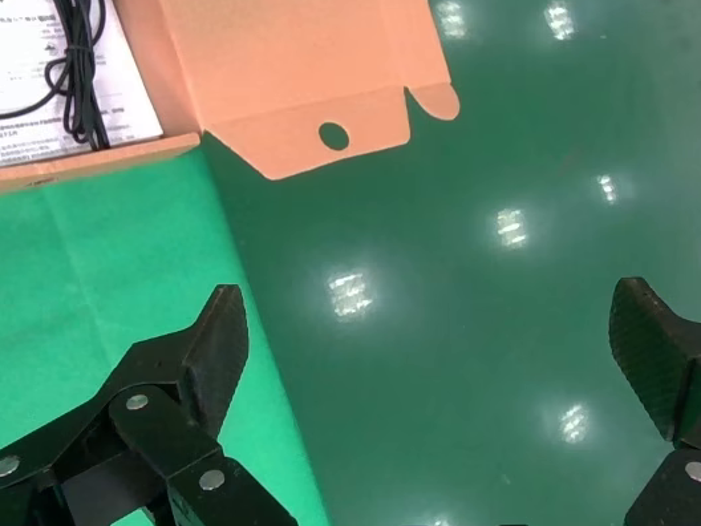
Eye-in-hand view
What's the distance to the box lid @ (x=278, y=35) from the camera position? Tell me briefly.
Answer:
Depth: 40.1cm.
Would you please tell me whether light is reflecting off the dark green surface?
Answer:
Yes, in several bright spots.
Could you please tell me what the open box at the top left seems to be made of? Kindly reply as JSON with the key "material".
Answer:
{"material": "cardboard"}
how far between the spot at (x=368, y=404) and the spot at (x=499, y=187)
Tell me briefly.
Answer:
Best guess: 30.3cm.
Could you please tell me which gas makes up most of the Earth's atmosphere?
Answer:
Nitrogen
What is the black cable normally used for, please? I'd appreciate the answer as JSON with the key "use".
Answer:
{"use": "carrying electrical power or data between devices"}
